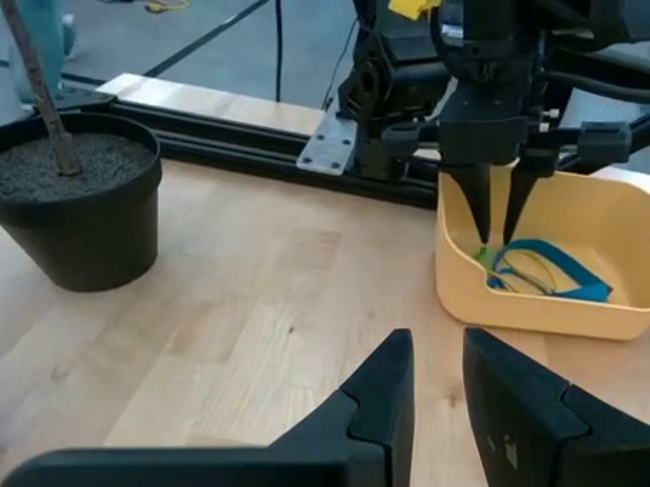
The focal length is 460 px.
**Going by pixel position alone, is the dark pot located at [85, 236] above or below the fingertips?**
above

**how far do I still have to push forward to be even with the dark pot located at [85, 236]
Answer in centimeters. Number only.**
19.8

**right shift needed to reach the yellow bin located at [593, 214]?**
yes

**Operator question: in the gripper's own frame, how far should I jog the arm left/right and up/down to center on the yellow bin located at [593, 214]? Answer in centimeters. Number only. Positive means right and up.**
(18.1, -5.3)

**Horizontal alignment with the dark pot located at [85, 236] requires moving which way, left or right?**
left

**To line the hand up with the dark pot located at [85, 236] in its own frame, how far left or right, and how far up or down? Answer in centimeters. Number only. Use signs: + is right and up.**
(-21.7, -3.4)

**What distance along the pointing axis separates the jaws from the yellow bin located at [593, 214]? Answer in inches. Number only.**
13.2

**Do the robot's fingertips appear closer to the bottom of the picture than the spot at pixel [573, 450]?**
no

